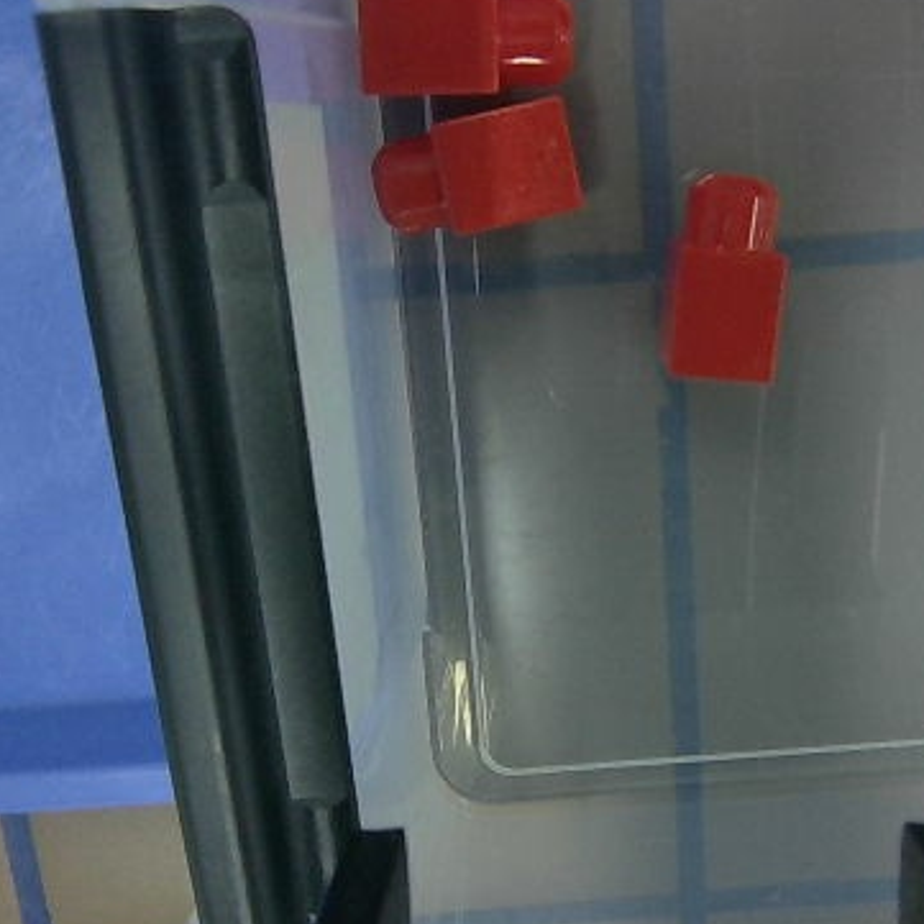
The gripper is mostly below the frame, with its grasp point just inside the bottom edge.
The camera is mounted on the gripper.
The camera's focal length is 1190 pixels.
required lateral move for the red block at pixel column 725, row 285 = Right.
the red block at pixel column 725, row 285 distance to camera = 33.5 cm.
